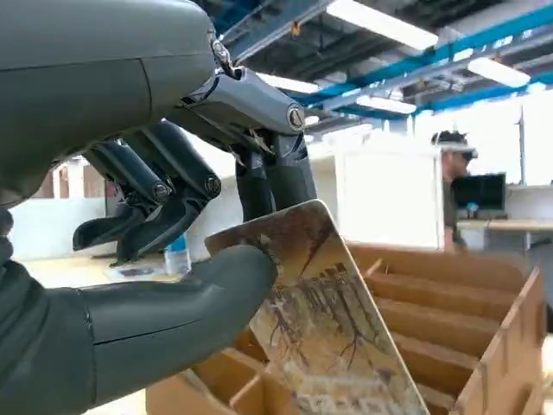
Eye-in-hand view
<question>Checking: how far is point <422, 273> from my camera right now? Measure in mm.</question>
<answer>approximately 254 mm</answer>
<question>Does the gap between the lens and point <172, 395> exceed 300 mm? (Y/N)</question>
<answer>N</answer>
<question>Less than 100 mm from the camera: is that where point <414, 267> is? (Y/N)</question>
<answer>N</answer>
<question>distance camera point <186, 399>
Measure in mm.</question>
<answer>approximately 198 mm</answer>
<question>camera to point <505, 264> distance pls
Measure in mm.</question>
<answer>approximately 217 mm</answer>
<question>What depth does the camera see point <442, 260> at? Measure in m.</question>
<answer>approximately 0.246 m</answer>
